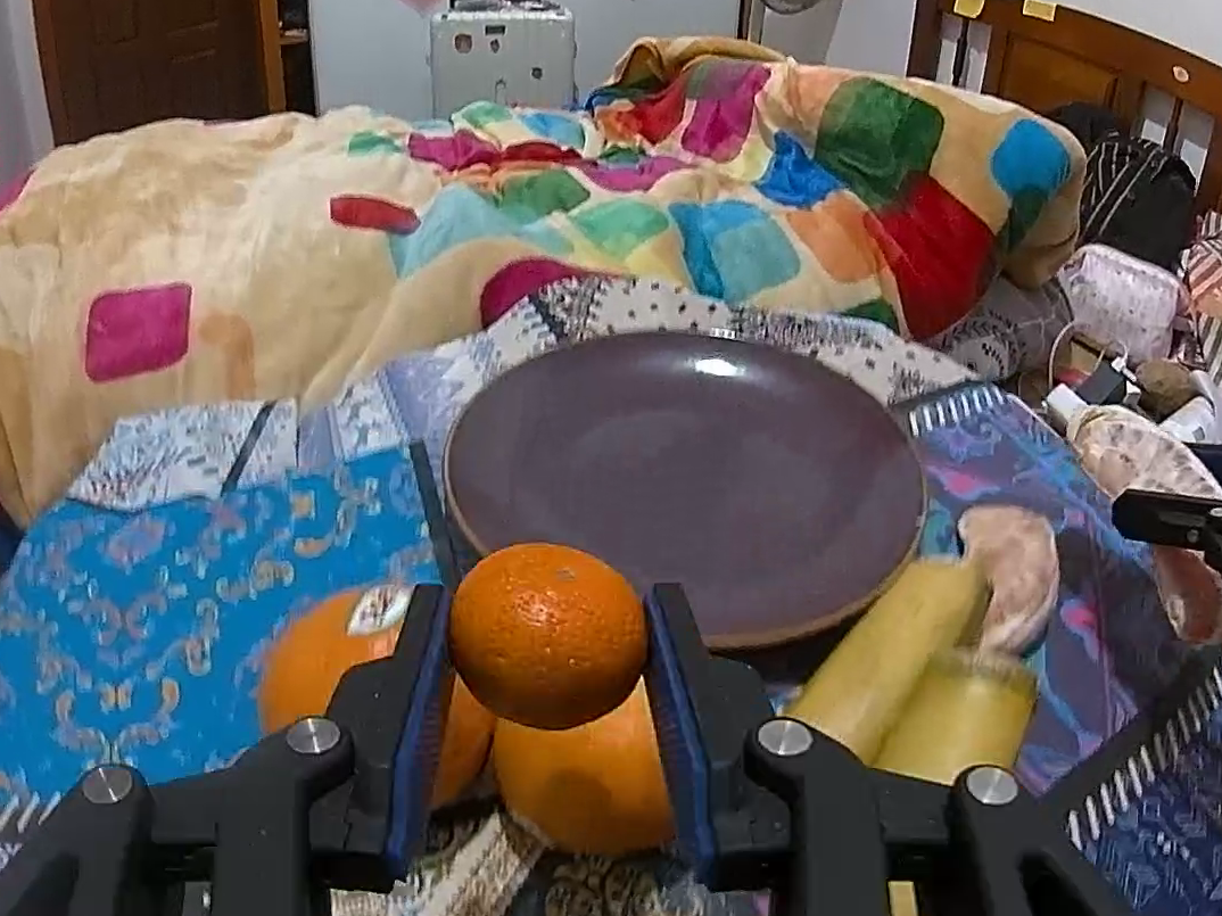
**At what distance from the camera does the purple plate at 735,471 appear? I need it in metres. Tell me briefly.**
The estimated depth of the purple plate at 735,471 from the camera is 0.286 m.

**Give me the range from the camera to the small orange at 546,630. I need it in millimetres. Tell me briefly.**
Along the camera's viewing axis, the small orange at 546,630 is 100 mm out.

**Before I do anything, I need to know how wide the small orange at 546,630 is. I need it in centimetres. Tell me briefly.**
Width-wise, the small orange at 546,630 comes in at 3.0 cm.

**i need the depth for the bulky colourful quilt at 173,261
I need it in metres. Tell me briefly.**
The bulky colourful quilt at 173,261 sits 0.506 m from the camera.

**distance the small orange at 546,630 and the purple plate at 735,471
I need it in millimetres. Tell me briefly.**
distance from the small orange at 546,630 to the purple plate at 735,471 is roughly 202 mm

